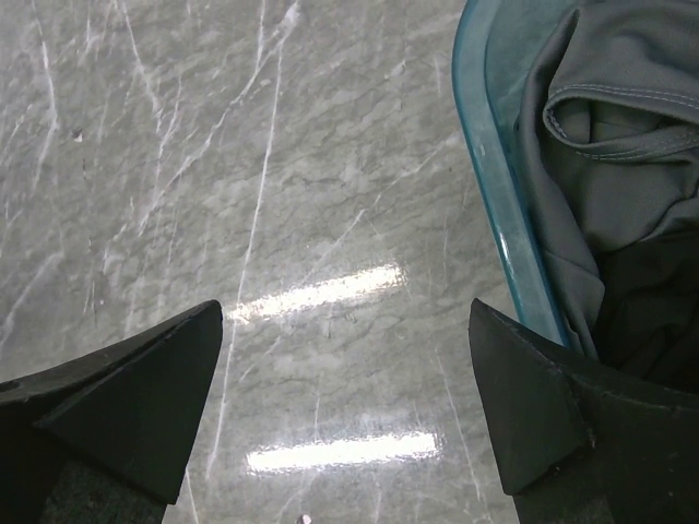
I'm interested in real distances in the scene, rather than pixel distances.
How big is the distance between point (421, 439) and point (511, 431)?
167 millimetres

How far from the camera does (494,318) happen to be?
0.12 m

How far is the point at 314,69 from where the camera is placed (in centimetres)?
31.5

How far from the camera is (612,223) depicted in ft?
0.61

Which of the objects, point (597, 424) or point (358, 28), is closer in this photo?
point (597, 424)

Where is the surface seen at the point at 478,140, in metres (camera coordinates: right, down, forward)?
(0.052, -0.052, 0.186)

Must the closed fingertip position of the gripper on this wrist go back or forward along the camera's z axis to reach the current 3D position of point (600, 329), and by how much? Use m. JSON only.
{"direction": "forward", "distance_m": 0.036}

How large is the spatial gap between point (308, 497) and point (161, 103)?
1.090 ft

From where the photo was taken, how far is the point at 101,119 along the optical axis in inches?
15.35

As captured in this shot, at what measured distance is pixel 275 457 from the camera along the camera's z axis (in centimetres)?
29.2

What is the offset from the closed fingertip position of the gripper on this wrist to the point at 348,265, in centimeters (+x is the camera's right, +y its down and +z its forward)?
(-0.1, -1.5, 13.9)

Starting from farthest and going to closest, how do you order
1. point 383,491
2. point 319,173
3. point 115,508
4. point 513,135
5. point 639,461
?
1. point 319,173
2. point 383,491
3. point 513,135
4. point 115,508
5. point 639,461

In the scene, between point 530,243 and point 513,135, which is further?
point 513,135

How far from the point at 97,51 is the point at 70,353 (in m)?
0.28

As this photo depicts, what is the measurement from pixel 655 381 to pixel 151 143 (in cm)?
38.4

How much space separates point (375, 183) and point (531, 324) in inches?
5.95

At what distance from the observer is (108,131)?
1.262 feet

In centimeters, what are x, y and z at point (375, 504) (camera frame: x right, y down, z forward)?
(1.0, 15.2, 26.5)

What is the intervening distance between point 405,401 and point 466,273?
87 mm

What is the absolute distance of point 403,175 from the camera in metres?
0.28

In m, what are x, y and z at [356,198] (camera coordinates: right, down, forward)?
(-0.001, -0.042, 0.292)

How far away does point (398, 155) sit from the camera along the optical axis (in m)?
0.28

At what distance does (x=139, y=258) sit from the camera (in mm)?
355

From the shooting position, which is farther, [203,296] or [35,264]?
[35,264]

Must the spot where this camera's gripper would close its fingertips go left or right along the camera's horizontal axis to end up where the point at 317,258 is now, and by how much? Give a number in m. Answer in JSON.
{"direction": "left", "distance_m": 0.023}

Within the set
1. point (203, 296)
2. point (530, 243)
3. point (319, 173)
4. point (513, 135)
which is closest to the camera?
point (530, 243)

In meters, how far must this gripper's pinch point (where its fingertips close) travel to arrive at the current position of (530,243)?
0.09
